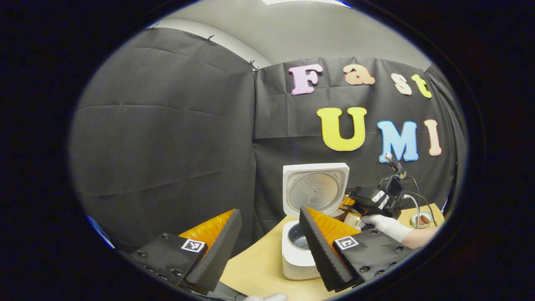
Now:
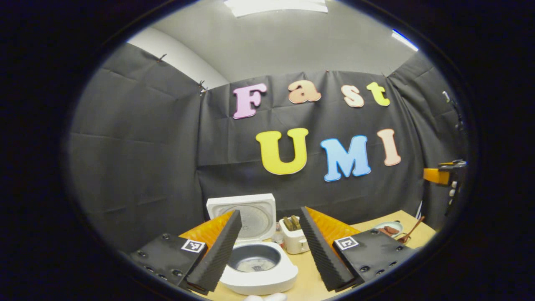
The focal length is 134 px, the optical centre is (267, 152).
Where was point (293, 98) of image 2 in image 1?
[349, 79]
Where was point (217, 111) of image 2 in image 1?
[273, 88]
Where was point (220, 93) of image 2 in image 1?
[274, 72]
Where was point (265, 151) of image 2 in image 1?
[326, 127]
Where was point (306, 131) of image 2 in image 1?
[364, 110]
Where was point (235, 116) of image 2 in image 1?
[293, 92]
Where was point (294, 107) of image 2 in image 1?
[351, 88]
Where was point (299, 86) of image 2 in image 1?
[353, 69]
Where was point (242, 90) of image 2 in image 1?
[297, 69]
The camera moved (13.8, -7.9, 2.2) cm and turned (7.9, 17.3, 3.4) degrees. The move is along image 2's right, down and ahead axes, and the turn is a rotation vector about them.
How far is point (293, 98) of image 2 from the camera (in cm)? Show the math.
In image 1: (349, 79)
Lens distortion: too large to triangulate
Estimated depth ≈ 95.5 cm
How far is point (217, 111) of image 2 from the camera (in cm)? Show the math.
In image 1: (273, 88)
Lens distortion: too large to triangulate
Estimated depth ≈ 106.0 cm
